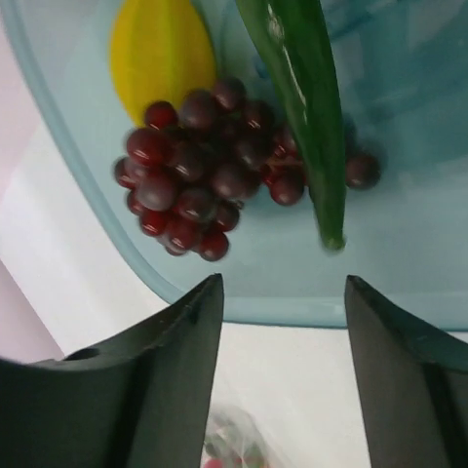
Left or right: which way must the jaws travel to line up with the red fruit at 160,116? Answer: left
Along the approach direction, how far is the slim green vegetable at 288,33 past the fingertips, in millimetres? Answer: 79 millimetres
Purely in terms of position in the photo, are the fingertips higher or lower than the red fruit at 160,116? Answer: lower
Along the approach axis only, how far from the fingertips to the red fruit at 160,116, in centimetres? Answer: 11.4 centimetres
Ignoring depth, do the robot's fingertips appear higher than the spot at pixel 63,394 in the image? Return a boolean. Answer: true
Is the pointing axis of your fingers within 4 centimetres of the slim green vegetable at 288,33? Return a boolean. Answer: false
